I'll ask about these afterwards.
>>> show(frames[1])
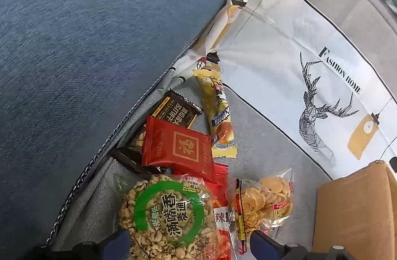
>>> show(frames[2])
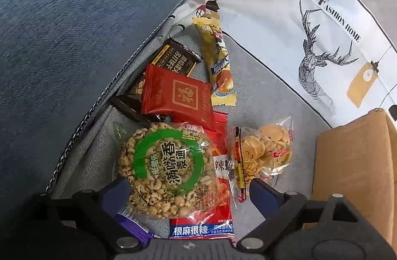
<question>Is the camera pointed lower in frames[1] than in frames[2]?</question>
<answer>no</answer>
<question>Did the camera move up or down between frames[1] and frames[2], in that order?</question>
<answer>down</answer>
